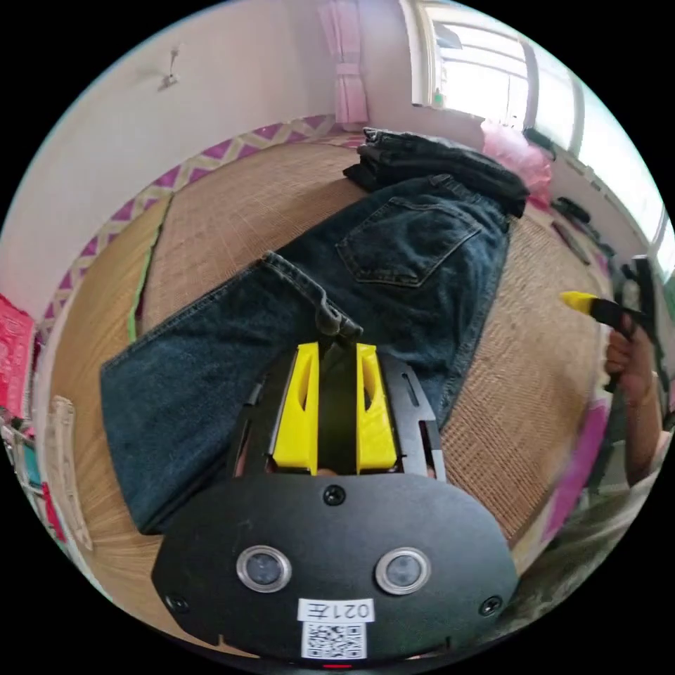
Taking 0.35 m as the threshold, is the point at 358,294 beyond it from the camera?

no

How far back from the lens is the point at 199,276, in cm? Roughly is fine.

about 34 cm

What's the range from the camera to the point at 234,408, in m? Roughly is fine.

about 0.19 m

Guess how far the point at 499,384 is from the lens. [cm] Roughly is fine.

about 20 cm

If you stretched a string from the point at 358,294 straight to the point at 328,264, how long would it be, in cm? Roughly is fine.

about 7 cm

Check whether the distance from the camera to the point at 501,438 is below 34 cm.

yes

